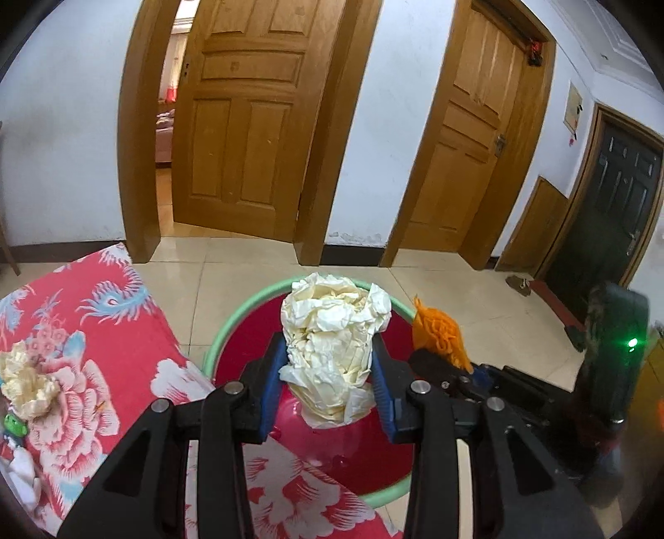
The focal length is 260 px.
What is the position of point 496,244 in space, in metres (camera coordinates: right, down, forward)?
(1.309, -0.236, 1.669)

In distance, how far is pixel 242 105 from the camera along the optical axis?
1020 mm

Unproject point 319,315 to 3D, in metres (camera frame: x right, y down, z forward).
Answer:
(-0.004, 0.018, 0.108)

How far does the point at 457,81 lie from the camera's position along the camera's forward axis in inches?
40.74

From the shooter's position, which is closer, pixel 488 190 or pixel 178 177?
pixel 178 177

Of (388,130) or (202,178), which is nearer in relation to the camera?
(388,130)

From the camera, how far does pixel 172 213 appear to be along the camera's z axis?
1442 mm

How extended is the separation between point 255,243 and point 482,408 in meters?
1.427

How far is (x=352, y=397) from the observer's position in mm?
99

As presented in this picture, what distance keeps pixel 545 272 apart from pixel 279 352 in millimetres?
2791

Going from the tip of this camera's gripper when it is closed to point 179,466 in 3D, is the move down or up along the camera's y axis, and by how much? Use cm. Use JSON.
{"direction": "down", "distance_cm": 2.3}

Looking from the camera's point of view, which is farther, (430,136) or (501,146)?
(501,146)

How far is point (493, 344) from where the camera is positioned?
1108mm

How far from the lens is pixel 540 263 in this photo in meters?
1.857

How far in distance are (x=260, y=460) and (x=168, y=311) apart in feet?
3.150

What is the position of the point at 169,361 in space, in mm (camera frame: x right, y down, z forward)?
(-127, 70, 166)

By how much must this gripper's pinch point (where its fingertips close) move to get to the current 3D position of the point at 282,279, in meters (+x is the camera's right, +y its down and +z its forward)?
(-0.220, -0.011, 1.072)

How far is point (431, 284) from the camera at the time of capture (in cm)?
143.9

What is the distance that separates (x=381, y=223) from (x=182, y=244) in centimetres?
108.7

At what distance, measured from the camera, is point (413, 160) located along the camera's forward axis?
111.0cm

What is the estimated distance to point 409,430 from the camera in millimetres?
63

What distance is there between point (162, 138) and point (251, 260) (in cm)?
194.2

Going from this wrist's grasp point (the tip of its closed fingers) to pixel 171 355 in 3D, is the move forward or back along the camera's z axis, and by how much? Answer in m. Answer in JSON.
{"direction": "forward", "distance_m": 0.041}

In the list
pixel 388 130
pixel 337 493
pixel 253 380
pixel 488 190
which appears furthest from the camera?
pixel 488 190

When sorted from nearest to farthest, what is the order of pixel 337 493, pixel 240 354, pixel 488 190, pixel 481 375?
pixel 337 493, pixel 481 375, pixel 240 354, pixel 488 190

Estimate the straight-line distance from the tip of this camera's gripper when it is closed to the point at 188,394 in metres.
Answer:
0.117

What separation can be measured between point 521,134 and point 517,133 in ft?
0.130
